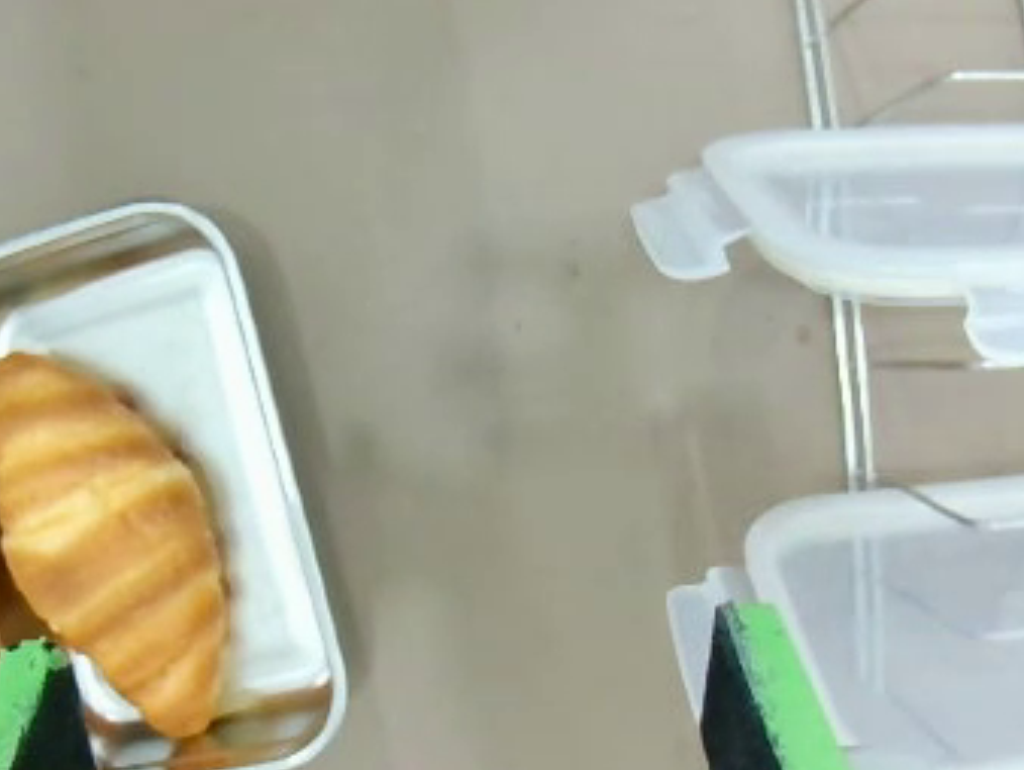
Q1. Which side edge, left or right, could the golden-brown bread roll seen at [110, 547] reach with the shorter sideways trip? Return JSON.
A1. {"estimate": "left"}

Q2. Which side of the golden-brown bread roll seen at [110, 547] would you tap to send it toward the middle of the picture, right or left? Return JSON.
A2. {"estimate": "left"}

